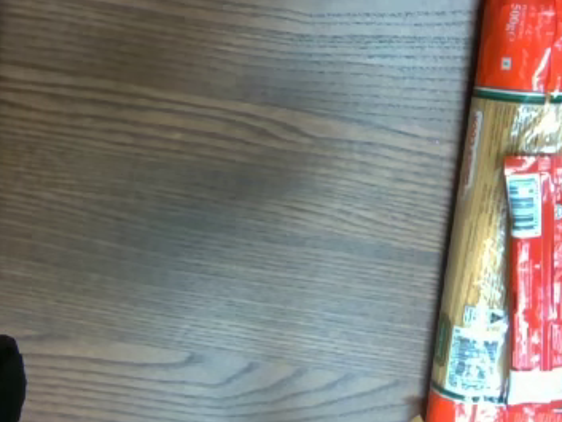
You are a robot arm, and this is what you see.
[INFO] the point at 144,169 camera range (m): 0.296
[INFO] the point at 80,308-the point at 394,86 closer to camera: point at 394,86
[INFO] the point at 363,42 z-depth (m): 0.272
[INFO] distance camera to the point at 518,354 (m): 0.290
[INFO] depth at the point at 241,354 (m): 0.335
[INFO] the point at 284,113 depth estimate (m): 0.285
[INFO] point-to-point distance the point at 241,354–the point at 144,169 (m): 0.132
